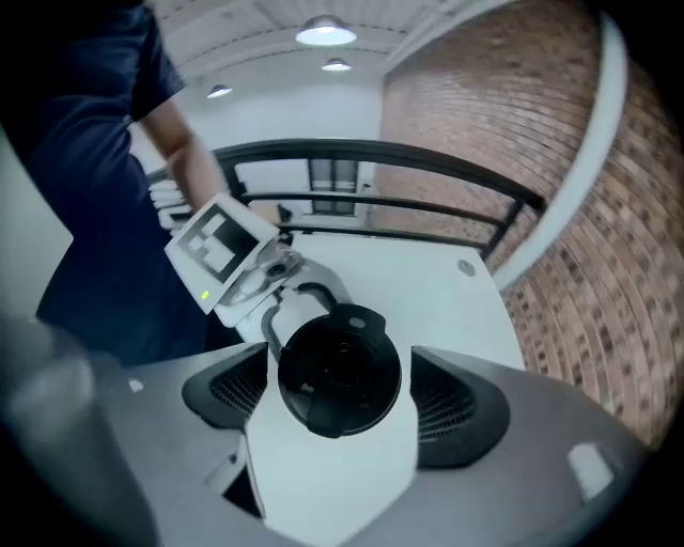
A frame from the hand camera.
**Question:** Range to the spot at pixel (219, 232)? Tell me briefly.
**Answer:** I'd say 0.4 ft.

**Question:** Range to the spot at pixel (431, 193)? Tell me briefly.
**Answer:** I'd say 5.3 ft.

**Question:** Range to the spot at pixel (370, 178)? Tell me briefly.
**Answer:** I'd say 14.4 ft.

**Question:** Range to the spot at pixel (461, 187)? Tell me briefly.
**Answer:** I'd say 3.7 ft.

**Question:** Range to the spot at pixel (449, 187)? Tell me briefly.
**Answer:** I'd say 4.2 ft.

